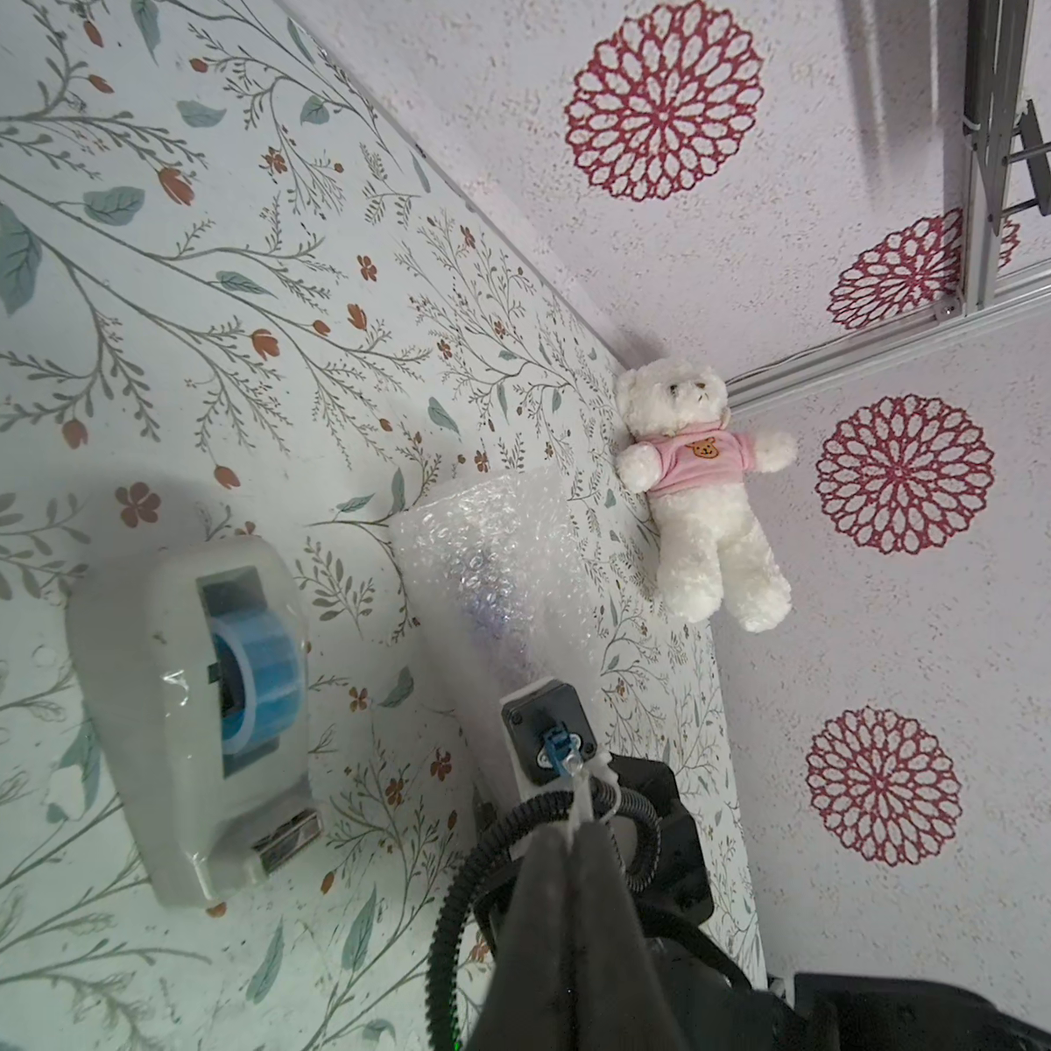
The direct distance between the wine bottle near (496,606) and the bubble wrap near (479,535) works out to 4 cm.
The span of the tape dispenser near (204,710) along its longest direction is 10 cm.
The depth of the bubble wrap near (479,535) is 35 cm.
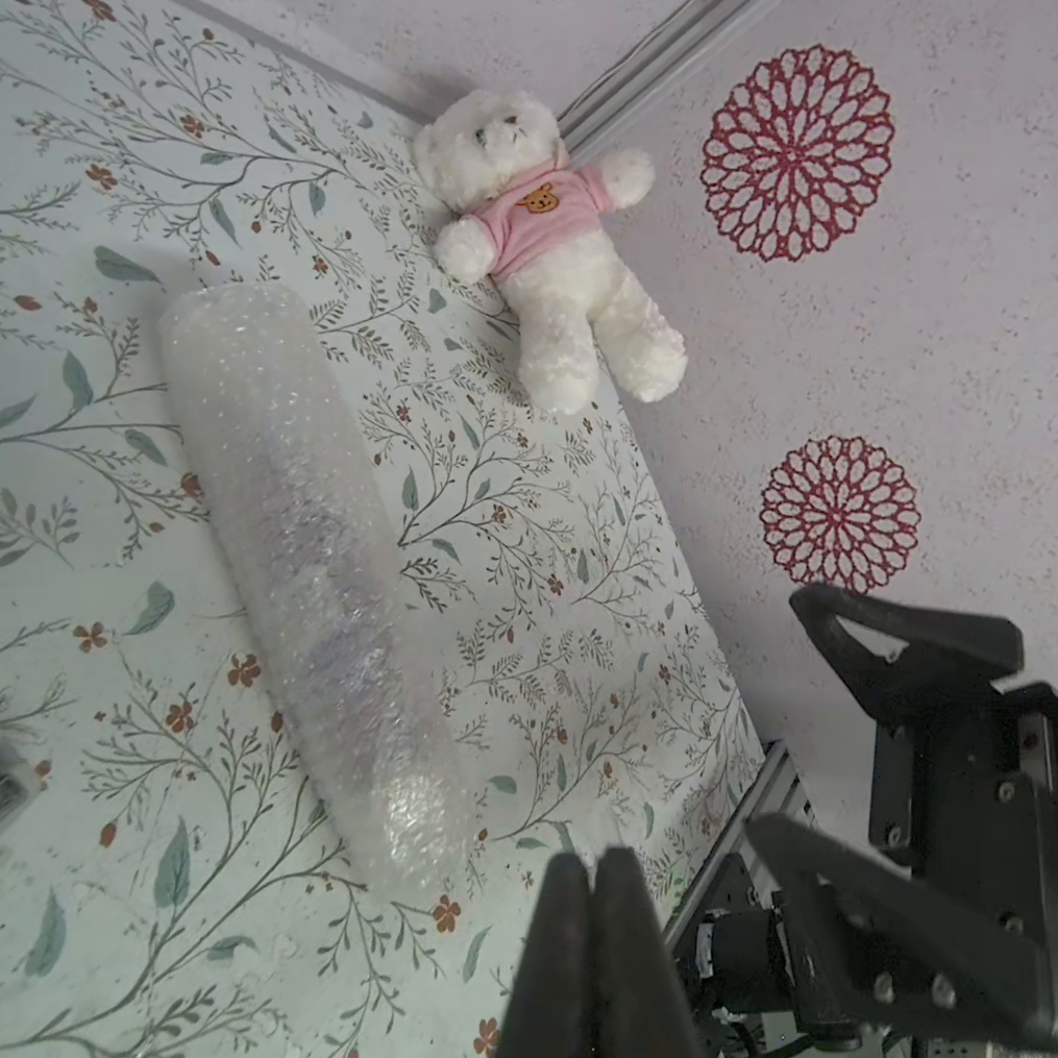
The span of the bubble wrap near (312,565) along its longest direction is 30 cm.
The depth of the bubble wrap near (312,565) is 33 cm.
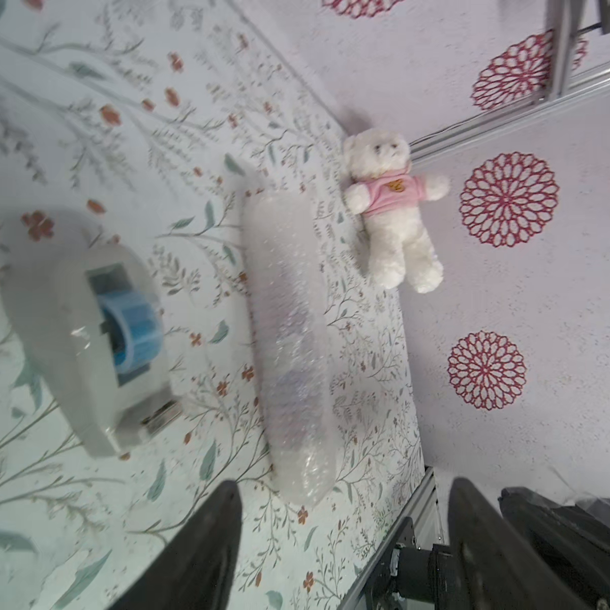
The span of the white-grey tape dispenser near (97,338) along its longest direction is 11 cm.
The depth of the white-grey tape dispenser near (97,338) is 18 cm.
